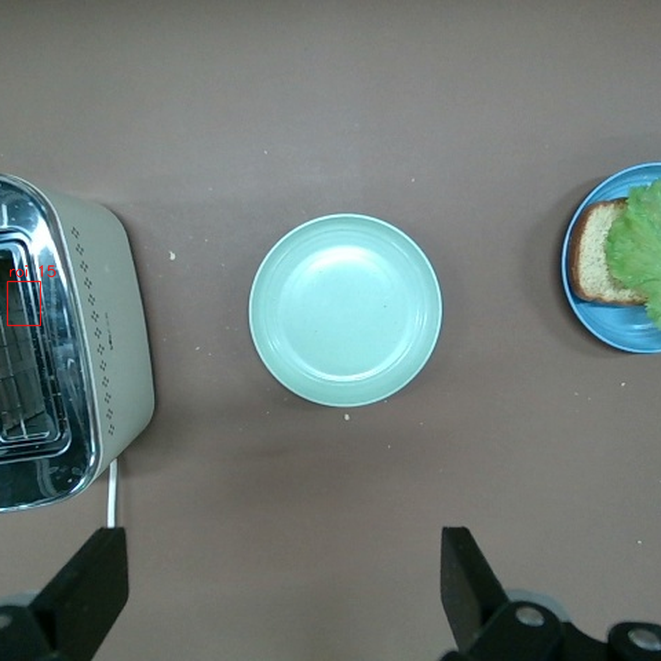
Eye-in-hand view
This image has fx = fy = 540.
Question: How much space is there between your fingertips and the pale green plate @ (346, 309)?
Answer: 41.4 centimeters

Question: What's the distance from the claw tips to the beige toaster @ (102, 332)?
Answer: 31.8 centimeters

